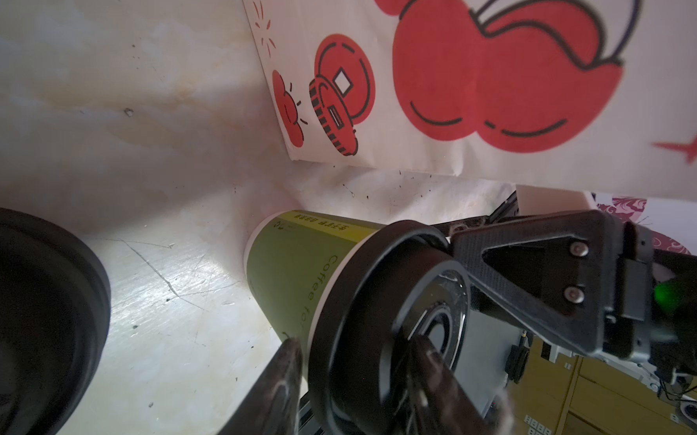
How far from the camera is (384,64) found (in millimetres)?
93

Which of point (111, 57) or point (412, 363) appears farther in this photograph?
point (111, 57)

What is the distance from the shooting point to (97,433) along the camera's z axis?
14.4cm

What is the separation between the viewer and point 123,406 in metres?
0.149

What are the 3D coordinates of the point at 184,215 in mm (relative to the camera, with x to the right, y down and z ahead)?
(-91, -1, 148)

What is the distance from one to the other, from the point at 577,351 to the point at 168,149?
220 mm

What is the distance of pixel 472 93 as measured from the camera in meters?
0.077

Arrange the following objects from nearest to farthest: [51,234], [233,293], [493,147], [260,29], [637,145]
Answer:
1. [637,145]
2. [493,147]
3. [51,234]
4. [260,29]
5. [233,293]

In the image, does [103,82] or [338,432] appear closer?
[338,432]

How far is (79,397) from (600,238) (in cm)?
23.2

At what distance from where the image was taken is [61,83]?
10.8 centimetres

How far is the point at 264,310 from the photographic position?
0.147m

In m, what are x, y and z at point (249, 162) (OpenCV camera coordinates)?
(-0.062, -0.033, 0.165)

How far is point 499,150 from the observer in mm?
80

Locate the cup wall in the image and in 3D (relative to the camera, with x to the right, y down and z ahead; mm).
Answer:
(294,289), at (-24, 29, 118)

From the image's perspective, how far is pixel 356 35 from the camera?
0.095 metres

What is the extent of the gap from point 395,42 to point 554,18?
0.044m

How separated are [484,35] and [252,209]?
0.150 meters
